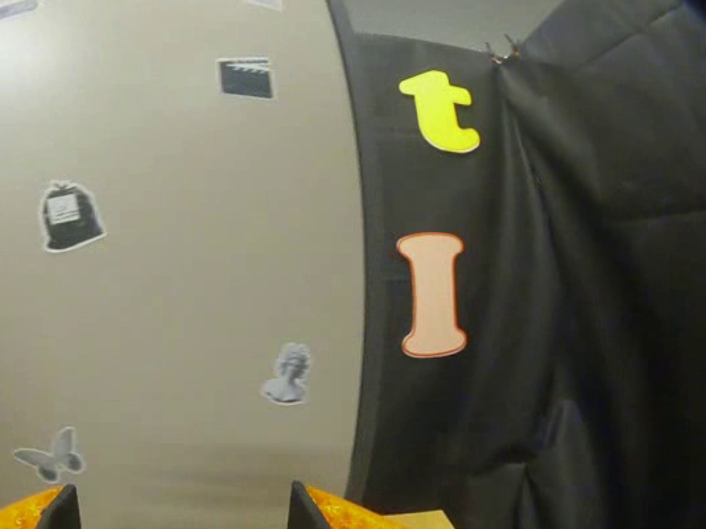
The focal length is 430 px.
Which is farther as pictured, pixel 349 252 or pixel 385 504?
pixel 385 504

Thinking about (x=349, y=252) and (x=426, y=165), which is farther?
(x=426, y=165)

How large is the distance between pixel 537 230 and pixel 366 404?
0.85 m

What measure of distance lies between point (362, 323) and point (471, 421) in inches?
30.75

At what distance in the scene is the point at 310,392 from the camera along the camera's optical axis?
0.29 metres

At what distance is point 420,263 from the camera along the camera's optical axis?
3.090 ft

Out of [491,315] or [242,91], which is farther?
[491,315]

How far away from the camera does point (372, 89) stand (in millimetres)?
986

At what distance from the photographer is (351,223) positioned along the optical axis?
0.32 metres

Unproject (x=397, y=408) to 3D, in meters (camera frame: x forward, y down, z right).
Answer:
(0.893, 0.351, 0.119)

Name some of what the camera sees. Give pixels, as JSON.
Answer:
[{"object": "door", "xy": [131, 293]}]

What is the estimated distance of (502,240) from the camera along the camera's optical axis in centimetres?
100.7

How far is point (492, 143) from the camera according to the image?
1043 millimetres

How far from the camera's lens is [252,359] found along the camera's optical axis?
270 mm

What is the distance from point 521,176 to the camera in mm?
1034

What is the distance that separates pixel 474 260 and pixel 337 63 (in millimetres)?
728

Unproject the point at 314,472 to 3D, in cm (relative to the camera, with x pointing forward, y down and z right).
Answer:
(28.9, 18.1, -1.8)

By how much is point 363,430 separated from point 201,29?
1.284 ft
